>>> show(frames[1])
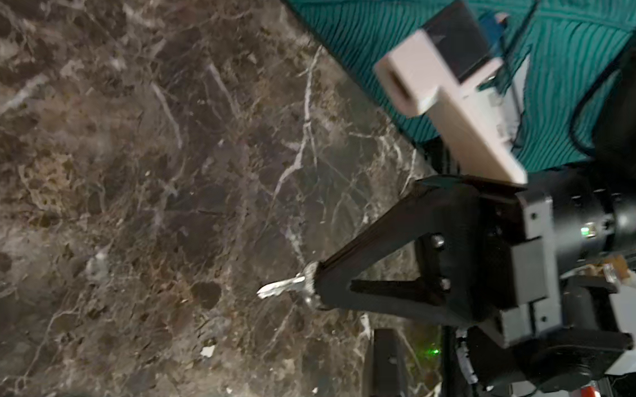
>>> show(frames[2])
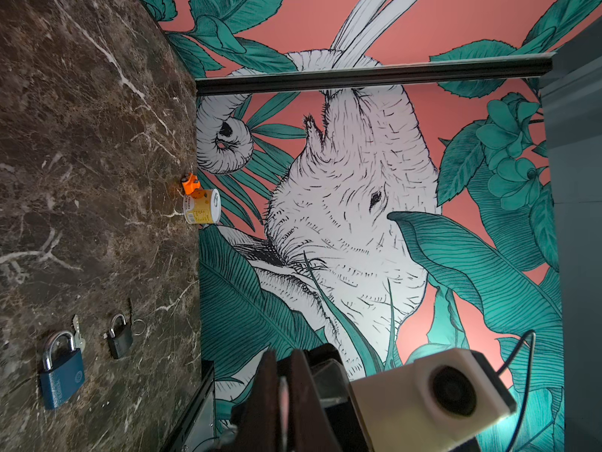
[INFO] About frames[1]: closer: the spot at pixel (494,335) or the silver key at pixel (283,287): the spot at pixel (494,335)
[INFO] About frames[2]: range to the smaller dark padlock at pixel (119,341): 12.4 inches
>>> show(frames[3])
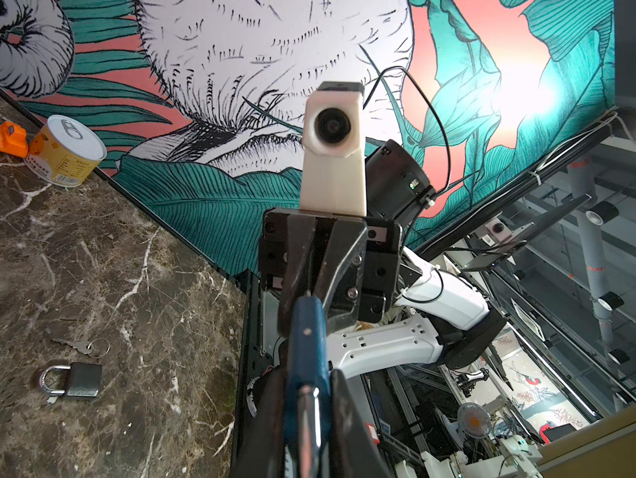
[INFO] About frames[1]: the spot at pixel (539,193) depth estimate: 5.7 inches
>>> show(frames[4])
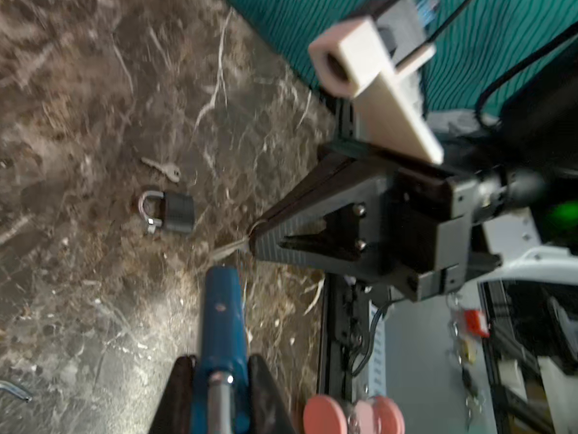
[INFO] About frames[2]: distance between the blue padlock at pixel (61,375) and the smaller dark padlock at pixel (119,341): 3.4 inches
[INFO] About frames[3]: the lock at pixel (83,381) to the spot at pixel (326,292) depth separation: 5.5 inches
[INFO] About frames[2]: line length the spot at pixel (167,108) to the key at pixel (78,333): 15.4 inches
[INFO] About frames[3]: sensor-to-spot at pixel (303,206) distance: 8.0 inches
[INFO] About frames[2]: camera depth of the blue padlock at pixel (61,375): 9.0 inches
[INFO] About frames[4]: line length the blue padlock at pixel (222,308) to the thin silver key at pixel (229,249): 9.0 inches
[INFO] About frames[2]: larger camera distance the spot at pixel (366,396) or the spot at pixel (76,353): the spot at pixel (76,353)
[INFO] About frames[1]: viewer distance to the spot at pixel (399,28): 18.7 inches
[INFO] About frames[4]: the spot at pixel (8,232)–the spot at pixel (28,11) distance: 6.5 inches
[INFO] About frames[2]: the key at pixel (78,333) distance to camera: 10.3 inches
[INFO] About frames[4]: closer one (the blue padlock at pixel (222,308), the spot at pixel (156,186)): the blue padlock at pixel (222,308)
